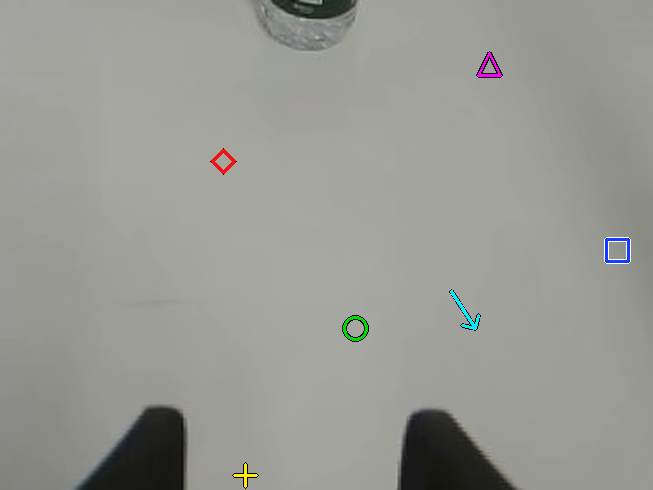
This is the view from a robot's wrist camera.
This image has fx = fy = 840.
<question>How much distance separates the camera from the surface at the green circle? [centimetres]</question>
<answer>Close to 42.0 centimetres.</answer>
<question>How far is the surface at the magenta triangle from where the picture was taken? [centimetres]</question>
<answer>Looks like 55.0 centimetres.</answer>
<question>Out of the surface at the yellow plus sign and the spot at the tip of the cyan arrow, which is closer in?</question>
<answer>The surface at the yellow plus sign, by the look of it.</answer>
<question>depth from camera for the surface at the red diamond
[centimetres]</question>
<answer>The depth is 47.6 centimetres.</answer>
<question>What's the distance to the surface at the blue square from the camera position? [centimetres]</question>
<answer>Somewhere near 46.7 centimetres.</answer>
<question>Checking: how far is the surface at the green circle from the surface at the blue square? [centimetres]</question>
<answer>15.5 centimetres</answer>
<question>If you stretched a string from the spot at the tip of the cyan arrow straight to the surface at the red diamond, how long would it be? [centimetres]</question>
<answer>About 16.7 centimetres, straight-line.</answer>
